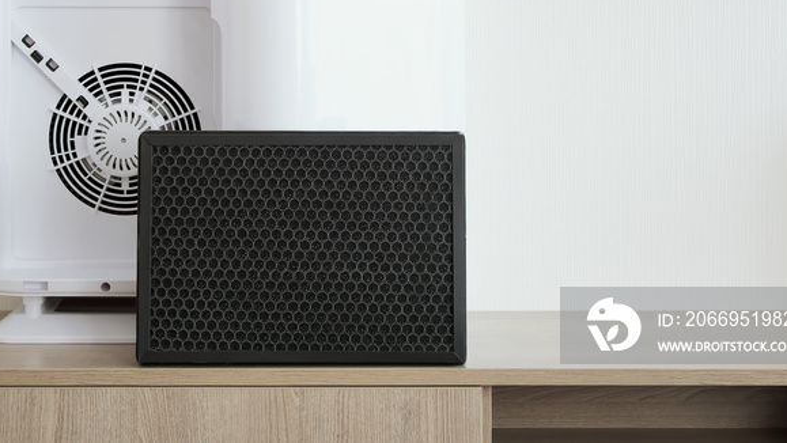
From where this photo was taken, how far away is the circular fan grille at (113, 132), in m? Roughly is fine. 1.88 m
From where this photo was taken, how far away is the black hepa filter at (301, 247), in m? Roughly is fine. 1.75 m
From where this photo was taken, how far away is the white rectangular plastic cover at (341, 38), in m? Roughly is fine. 1.78 m
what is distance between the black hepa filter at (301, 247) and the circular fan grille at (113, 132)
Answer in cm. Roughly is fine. 29 cm
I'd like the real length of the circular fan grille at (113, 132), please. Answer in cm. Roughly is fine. 18 cm
